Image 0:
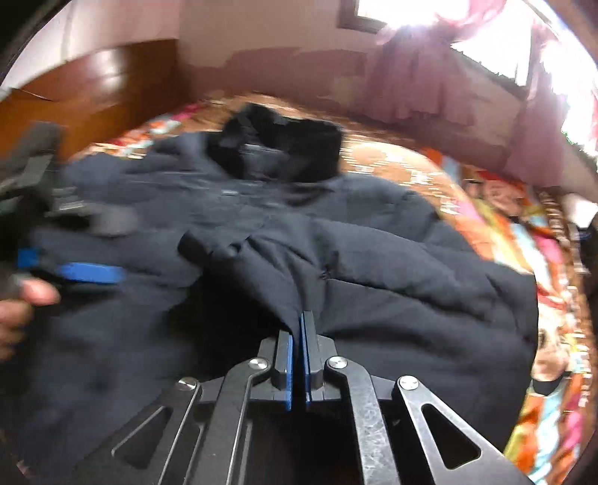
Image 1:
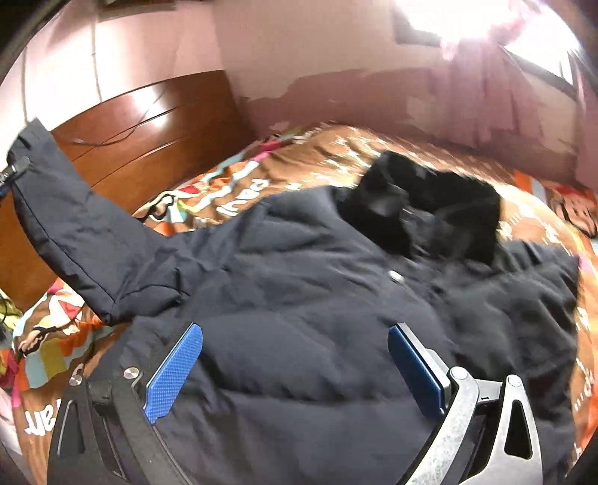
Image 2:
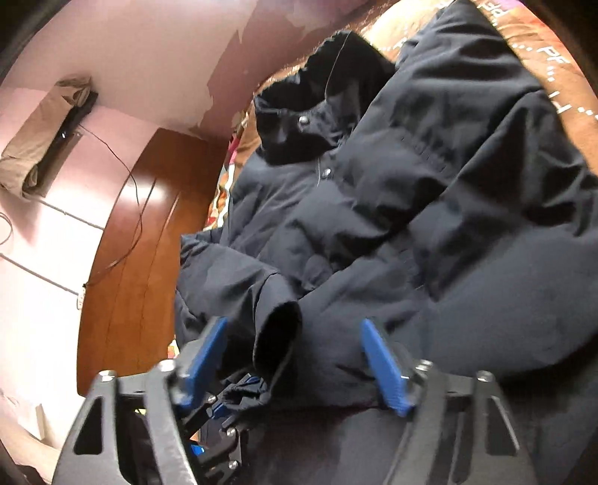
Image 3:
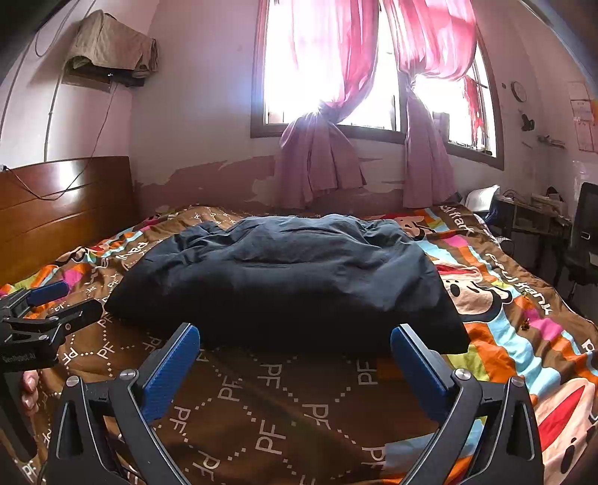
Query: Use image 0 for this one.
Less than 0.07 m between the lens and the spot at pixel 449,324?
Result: No
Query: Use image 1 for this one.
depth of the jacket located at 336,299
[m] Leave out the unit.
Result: 0.229
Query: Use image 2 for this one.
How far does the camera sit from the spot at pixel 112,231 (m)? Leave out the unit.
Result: 0.787
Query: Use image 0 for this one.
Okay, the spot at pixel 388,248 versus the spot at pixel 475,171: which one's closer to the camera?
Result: spot at pixel 388,248
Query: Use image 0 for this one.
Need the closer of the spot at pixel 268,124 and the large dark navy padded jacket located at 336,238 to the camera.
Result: large dark navy padded jacket located at 336,238
